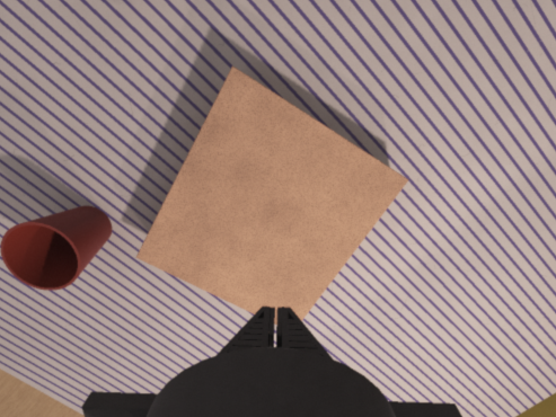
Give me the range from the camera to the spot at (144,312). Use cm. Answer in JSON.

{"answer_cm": 43.5}

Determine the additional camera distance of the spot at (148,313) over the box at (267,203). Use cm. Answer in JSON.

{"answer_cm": 11.1}

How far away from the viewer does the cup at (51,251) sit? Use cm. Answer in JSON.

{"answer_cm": 35.4}

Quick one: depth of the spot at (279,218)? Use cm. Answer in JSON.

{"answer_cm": 33.0}

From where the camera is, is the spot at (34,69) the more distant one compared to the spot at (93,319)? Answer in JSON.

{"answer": false}

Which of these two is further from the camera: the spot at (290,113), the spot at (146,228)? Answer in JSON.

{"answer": "spot at (146,228)"}

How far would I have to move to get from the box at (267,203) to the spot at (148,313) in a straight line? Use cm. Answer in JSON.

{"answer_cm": 26.7}

